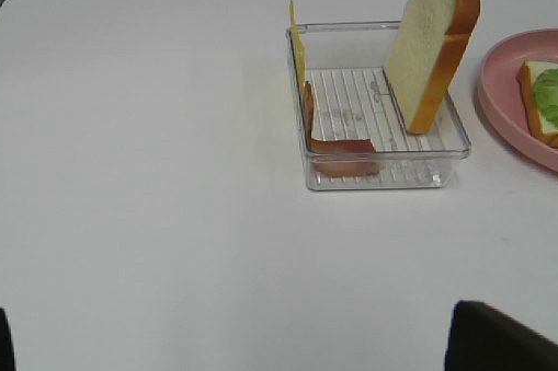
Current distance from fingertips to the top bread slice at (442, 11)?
Around 41.6 cm to the top bread slice at (442, 11).
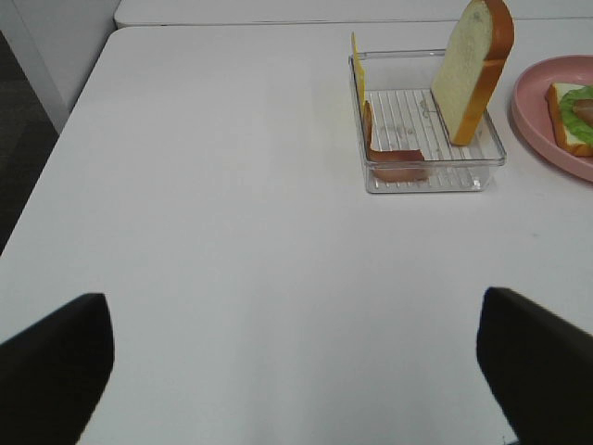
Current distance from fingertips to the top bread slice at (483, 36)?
Around 41.5 cm to the top bread slice at (483, 36).
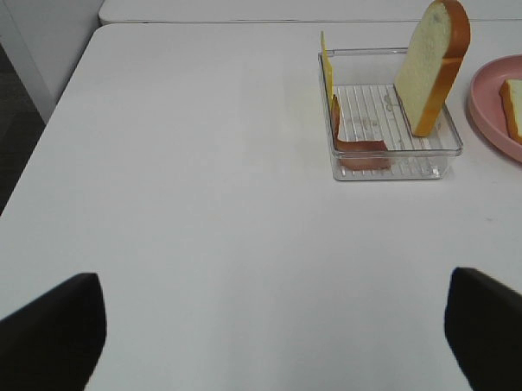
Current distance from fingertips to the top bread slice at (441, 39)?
Around 41.6 cm to the top bread slice at (441, 39).
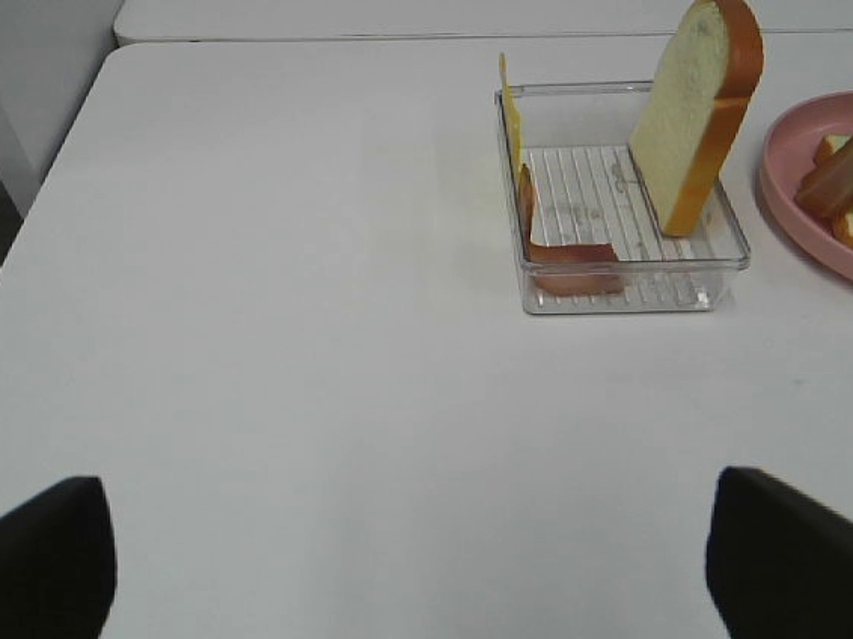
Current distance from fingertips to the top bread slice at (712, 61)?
Around 41.7 cm to the top bread slice at (712, 61).
